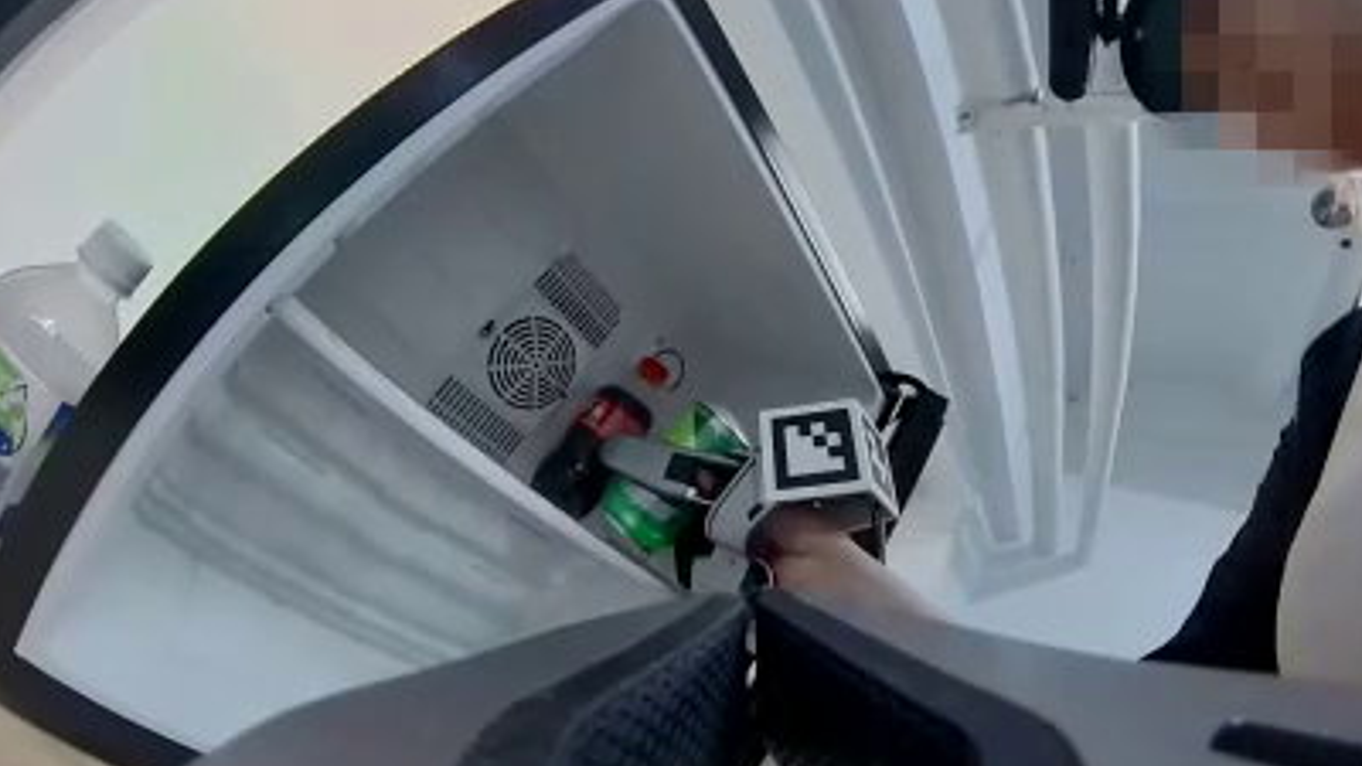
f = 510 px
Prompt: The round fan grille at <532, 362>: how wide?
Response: 81 mm.

